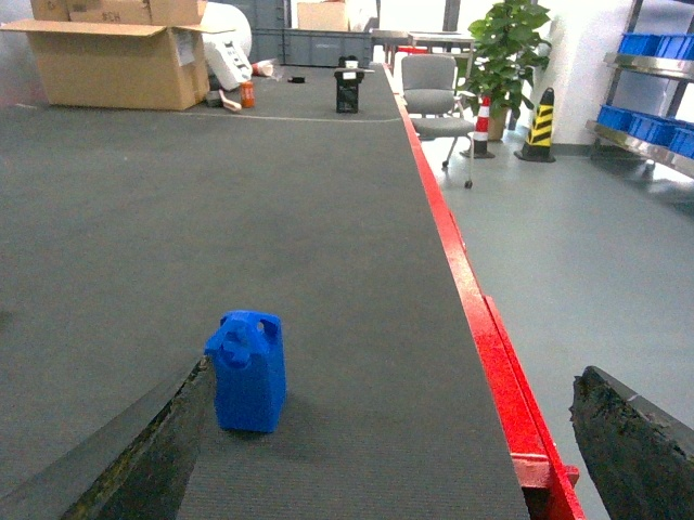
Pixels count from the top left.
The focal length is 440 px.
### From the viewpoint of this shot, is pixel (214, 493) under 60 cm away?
yes

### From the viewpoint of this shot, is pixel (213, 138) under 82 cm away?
no

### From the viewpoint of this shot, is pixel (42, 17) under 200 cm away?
yes

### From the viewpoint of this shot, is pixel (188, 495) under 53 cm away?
yes

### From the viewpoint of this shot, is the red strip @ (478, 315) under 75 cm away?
yes

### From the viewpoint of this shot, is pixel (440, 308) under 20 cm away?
no

